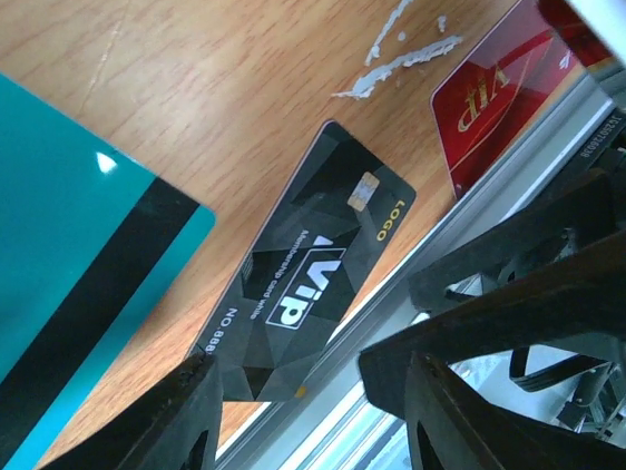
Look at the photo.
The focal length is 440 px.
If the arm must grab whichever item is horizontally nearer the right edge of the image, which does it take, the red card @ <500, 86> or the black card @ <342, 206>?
The red card
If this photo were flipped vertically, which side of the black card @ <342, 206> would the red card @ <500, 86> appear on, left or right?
Right
